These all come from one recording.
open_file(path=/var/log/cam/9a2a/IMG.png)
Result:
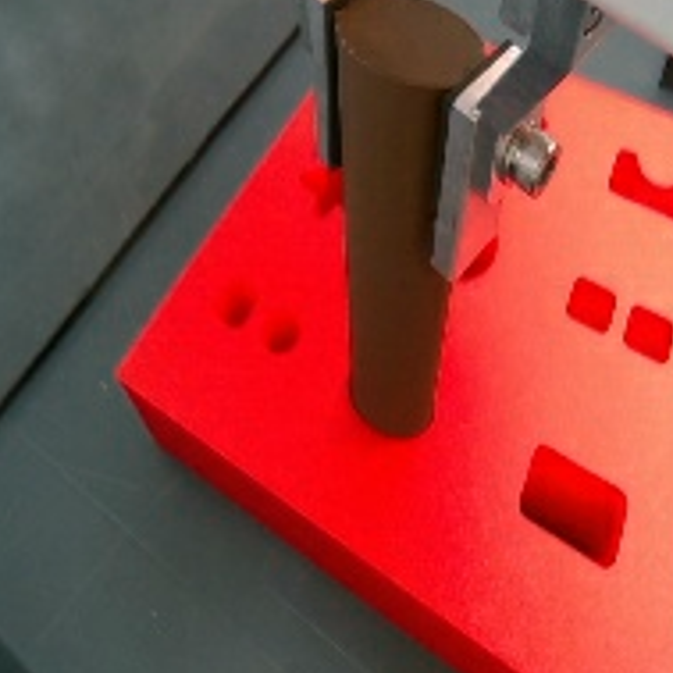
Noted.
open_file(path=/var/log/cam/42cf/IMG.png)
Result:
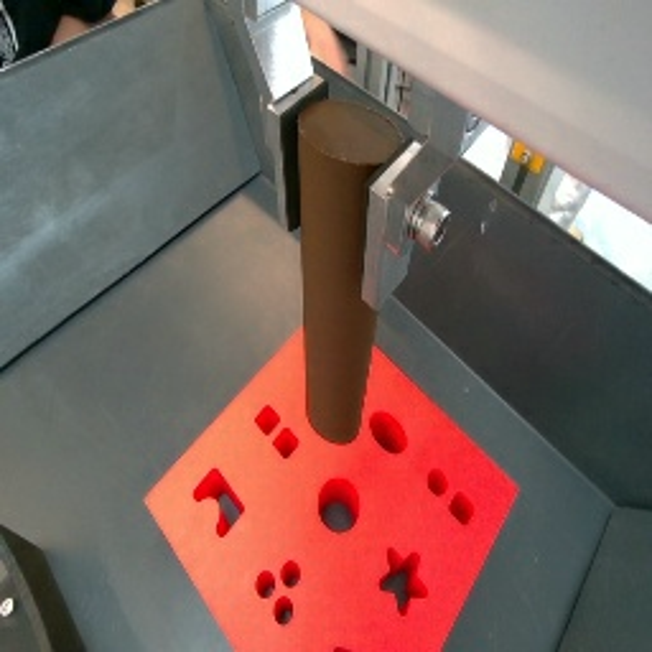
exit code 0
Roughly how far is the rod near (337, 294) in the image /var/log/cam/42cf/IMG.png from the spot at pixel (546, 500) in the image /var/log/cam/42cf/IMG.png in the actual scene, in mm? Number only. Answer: 349
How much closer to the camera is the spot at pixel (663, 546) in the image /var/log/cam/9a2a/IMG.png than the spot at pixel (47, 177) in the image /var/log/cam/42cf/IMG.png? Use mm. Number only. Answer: 269
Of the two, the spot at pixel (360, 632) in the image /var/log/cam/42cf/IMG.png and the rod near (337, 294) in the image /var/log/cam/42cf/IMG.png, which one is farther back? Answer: spot at pixel (360, 632) in the image /var/log/cam/42cf/IMG.png
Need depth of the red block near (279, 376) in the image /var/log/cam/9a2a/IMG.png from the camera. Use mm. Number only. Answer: 236
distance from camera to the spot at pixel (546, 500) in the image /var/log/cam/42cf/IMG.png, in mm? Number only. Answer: 389
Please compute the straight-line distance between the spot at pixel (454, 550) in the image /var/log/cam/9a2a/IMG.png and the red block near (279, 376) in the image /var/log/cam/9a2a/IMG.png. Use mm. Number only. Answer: 88
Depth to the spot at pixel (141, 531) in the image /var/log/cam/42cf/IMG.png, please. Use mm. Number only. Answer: 369
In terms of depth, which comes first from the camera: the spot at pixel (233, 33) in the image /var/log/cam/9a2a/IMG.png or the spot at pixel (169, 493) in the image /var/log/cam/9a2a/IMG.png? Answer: spot at pixel (169, 493) in the image /var/log/cam/9a2a/IMG.png
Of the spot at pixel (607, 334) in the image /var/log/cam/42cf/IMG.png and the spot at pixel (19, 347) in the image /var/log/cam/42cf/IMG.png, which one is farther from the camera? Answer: spot at pixel (19, 347) in the image /var/log/cam/42cf/IMG.png
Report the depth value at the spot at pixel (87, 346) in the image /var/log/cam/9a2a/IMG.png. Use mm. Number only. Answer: 313
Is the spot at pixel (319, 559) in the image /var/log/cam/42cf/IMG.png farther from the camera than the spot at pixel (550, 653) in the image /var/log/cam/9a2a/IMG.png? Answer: Yes
